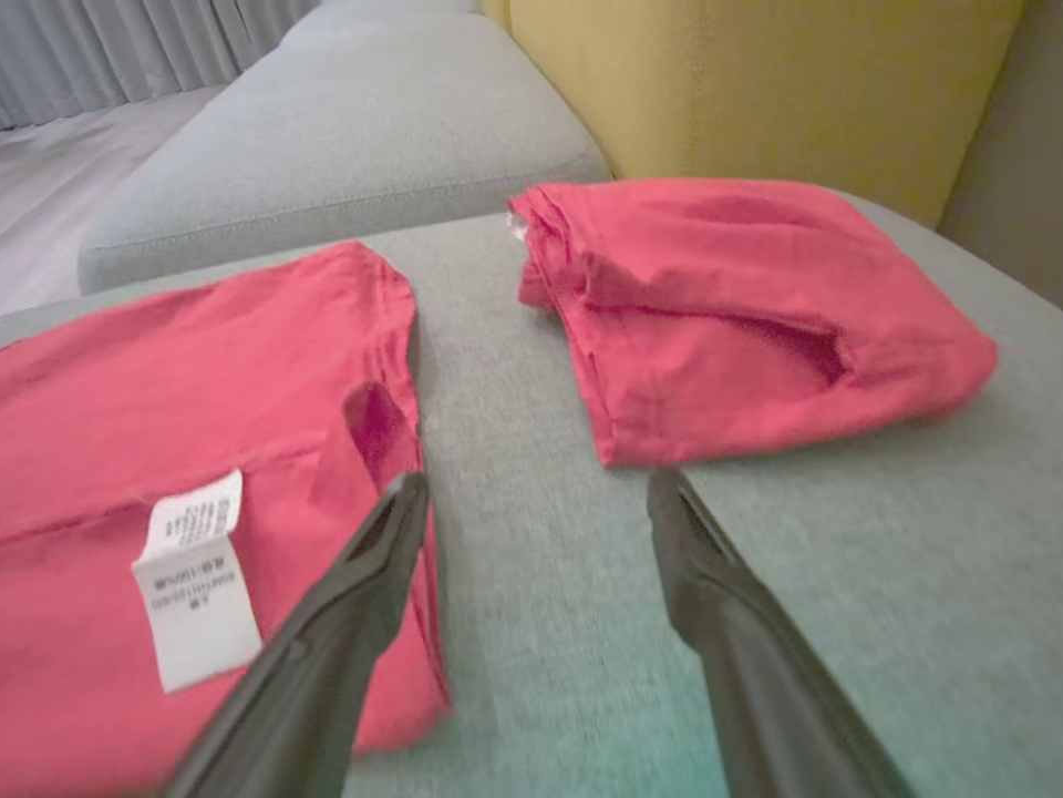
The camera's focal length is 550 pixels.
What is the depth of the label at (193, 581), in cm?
13.4
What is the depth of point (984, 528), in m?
0.15
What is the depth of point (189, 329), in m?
0.25
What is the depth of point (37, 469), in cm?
18.9
